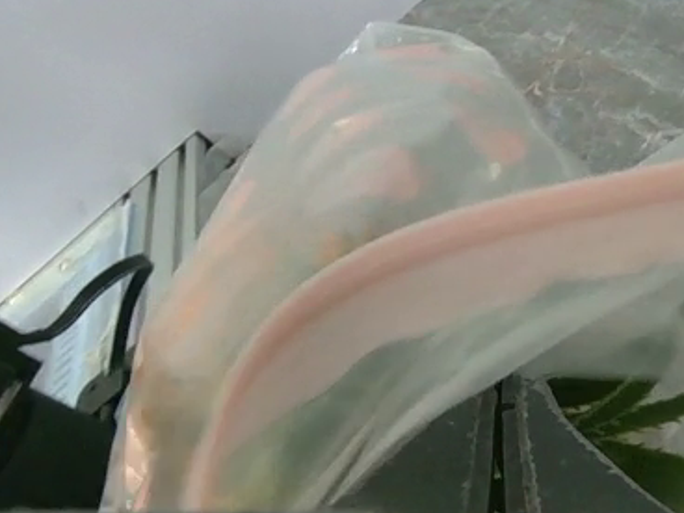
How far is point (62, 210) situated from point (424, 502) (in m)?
0.620

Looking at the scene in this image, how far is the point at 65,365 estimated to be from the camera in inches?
21.76

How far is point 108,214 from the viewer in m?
0.670

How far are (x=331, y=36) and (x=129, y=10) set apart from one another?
13.3 cm

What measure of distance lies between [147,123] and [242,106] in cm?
6.8

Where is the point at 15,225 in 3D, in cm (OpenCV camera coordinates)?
(-23.7, -2.2, 66.2)

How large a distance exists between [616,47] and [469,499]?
0.994 ft

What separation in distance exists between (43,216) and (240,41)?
0.205 metres

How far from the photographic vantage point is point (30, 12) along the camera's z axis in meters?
0.570

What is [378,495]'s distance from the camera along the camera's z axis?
0.083m

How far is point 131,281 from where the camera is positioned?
0.547 m

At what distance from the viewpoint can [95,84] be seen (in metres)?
0.602

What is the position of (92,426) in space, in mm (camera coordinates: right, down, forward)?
(-106, 75, 377)

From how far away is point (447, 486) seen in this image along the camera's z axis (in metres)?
0.084

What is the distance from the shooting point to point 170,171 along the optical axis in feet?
2.054

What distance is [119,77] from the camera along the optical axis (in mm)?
601

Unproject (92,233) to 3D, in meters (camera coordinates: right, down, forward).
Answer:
(-0.187, -0.017, 0.673)
